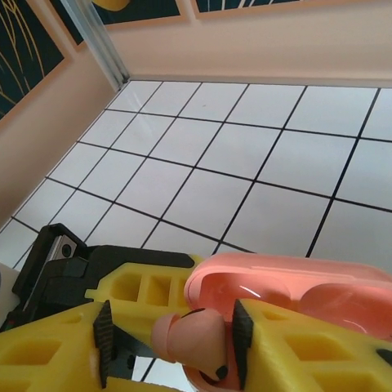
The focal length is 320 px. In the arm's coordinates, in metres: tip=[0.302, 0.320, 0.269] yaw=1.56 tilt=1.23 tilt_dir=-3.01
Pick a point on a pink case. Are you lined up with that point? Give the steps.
Pink case: at (305, 298)
Going straight down, the gripper lands at: (172, 318)
Offset right in the picture ≈ 0.037 m
Offset up in the picture ≈ 0.000 m
Picture right, in the arm's axes = (cos(yaw), sin(yaw)) = (cos(1.56), sin(1.56)) = (0.011, 1.000)
Picture up, in the arm's axes = (-sin(yaw), cos(yaw)) = (-1.000, 0.011)
Move = offset right * picture right + offset up * picture up = 0.037 * (0.011, 1.000) + 0.000 * (-1.000, 0.011) = (0.000, 0.037) m
Goal = tip + move = (0.302, 0.320) + (0.000, 0.037) = (0.302, 0.357) m
Length of the move = sqrt(0.000^2 + 0.037^2) = 0.037 m
Lined up (within 0.02 m)? 0.037 >= 0.02, so no
